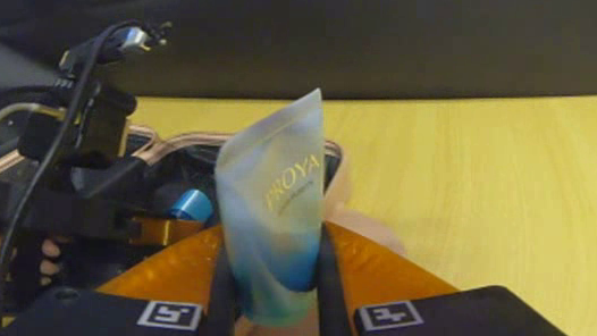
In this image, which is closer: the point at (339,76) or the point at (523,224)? point at (523,224)
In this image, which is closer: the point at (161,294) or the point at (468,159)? point at (161,294)
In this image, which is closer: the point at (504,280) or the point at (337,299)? point at (337,299)
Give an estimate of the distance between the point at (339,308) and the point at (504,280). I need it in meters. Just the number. 0.220
